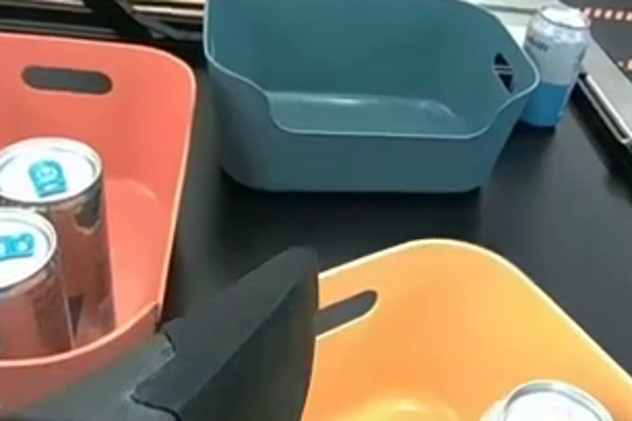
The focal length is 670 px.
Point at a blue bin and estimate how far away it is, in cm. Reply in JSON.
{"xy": [372, 81], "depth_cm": 71.0}
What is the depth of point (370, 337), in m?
0.382
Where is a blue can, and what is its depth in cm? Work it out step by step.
Position in the image: (556, 44)
Edge pixels: (532, 125), (566, 6)
Size in the image = √((566 − 532)² + (125 − 6)²) = 124 px
True size ≈ 13.1 cm
Distance from the camera = focal length × true size ÷ size in the image = 670 × 13.1 ÷ 124 = 70.8 cm
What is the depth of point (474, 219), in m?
0.596
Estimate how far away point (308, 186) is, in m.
0.565
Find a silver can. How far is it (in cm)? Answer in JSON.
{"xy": [46, 172], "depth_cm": 33.8}
